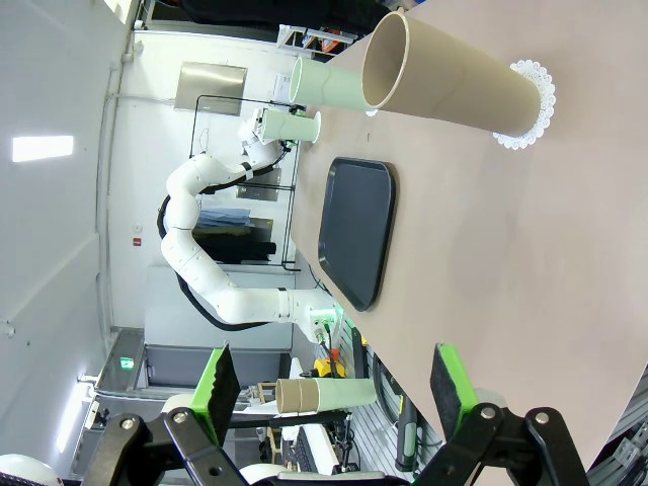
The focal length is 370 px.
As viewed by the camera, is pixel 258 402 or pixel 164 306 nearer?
pixel 258 402

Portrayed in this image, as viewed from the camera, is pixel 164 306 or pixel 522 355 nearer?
pixel 522 355

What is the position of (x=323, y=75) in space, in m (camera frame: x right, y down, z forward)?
(-0.004, -0.311, 0.590)

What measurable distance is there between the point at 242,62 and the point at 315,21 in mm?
2345

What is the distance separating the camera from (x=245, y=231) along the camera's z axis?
451.0cm

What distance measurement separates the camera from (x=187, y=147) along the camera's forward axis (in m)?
4.277

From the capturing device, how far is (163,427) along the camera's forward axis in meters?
0.094

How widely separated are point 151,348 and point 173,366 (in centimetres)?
43.6

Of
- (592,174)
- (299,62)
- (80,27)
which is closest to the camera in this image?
(592,174)

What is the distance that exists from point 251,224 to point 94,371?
2.738m

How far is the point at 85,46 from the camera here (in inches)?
99.34

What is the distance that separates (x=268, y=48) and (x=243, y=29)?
1.422 ft

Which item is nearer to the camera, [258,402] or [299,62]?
[299,62]

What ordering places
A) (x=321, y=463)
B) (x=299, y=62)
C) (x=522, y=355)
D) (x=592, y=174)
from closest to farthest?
(x=592, y=174) < (x=522, y=355) < (x=299, y=62) < (x=321, y=463)

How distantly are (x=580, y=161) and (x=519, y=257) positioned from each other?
11.1 centimetres

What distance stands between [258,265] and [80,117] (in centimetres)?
281.4

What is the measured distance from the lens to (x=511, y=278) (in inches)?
13.08

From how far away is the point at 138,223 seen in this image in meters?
4.290

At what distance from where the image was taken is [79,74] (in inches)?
101.57

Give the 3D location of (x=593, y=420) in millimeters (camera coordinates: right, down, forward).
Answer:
(215, 133, 218)

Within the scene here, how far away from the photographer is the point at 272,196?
4544 millimetres

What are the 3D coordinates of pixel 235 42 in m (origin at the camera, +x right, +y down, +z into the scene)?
(-1.170, -2.757, 4.142)

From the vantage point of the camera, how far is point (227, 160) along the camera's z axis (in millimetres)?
4390
